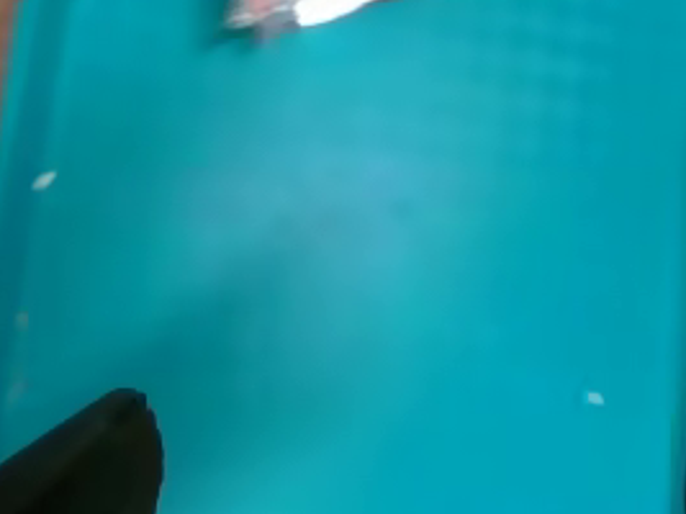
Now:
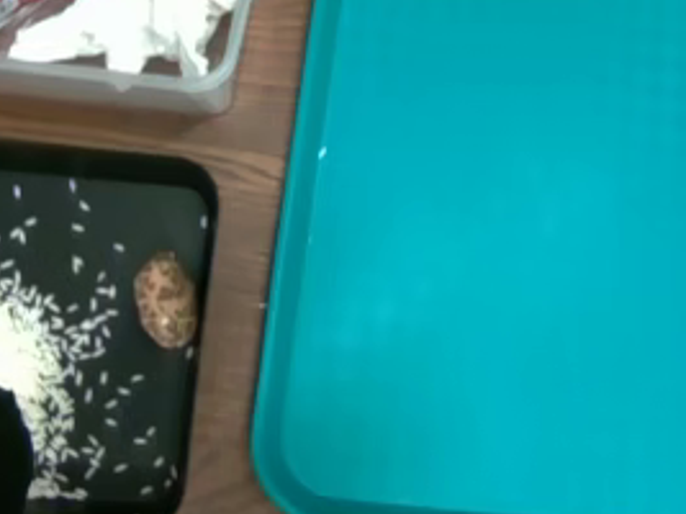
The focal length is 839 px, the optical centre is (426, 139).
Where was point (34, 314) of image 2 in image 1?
out of view
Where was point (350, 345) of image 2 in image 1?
hidden
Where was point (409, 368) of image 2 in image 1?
[178, 510]
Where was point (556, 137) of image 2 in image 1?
[410, 156]
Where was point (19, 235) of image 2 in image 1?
out of view
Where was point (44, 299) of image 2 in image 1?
out of view
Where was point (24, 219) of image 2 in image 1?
out of view
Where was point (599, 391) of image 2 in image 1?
out of view
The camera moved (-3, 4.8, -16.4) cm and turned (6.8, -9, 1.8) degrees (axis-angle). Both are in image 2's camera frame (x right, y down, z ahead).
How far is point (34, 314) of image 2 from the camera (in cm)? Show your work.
Match in image 1: out of view, so can't triangulate
Depth ≈ 44.3 cm
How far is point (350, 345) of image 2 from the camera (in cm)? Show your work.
Match in image 1: hidden, so can't triangulate
Depth ≈ 46.1 cm
